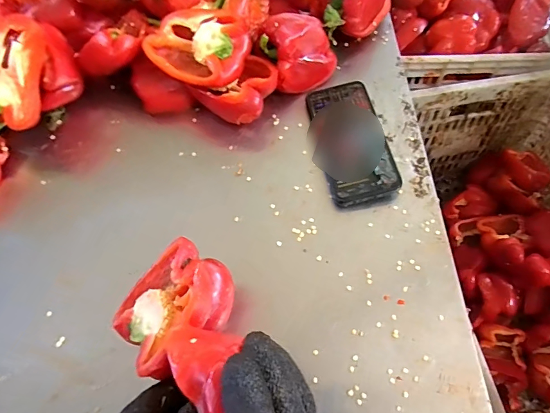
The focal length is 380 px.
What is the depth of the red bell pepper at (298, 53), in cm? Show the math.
Edges: (281, 13), (312, 89)
Physical size ≈ 10.5 cm
Size in the image = sqrt((312 - 281)^2 + (89 - 13)^2) = 82 px
Depth = focal length * physical size / size in the image = 380 * 10.5 / 82 = 48.7 cm
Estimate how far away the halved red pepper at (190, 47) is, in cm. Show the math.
Edges: (141, 45), (252, 45)
Physical size ≈ 12.9 cm
Size in the image = 252 - 141 = 111 px
Depth = focal length * physical size / size in the image = 380 * 12.9 / 111 = 44.2 cm
